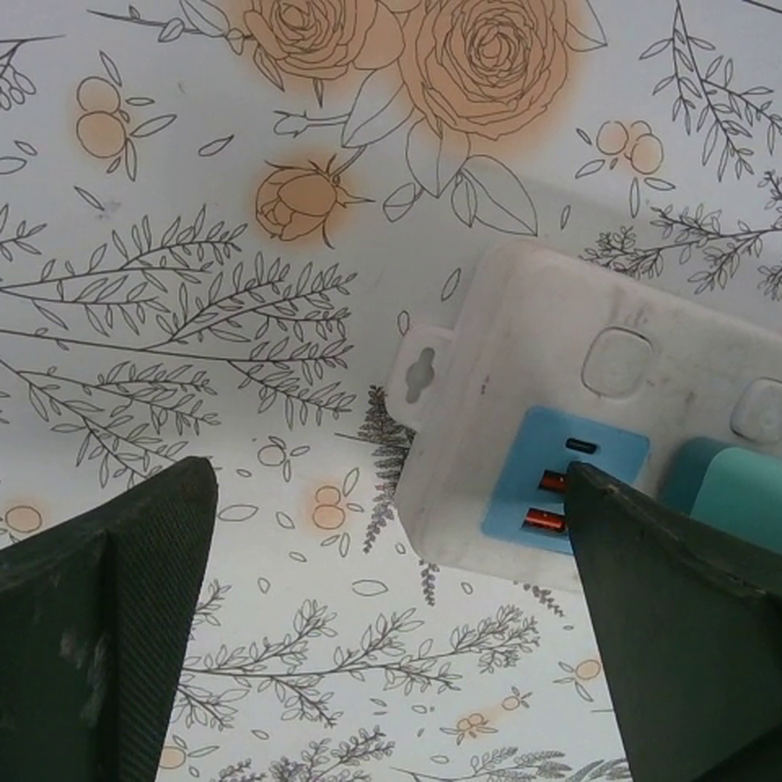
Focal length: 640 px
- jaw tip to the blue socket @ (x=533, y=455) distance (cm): 3.4
